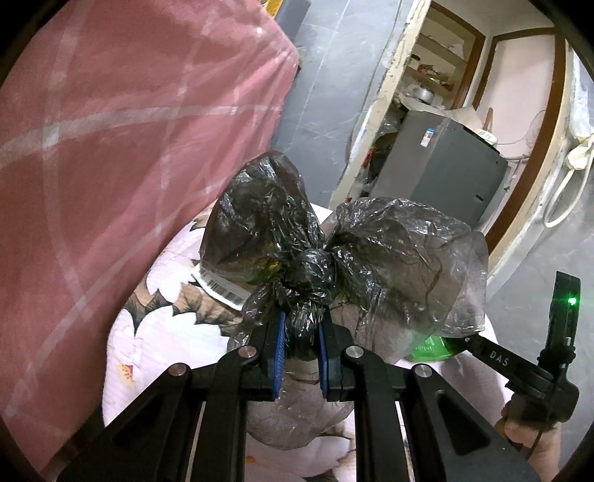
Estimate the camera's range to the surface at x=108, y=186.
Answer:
Looks like 8.8 cm.
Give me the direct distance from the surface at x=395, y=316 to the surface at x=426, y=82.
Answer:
~200.4 cm
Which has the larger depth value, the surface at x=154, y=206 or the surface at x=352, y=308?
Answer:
The farther one is the surface at x=154, y=206.
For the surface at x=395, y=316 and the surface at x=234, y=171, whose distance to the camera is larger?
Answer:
That's the surface at x=234, y=171.
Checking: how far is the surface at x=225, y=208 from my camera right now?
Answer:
Estimated at 12.9 cm.
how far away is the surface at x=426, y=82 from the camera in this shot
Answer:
It's roughly 122.0 cm from the lens.
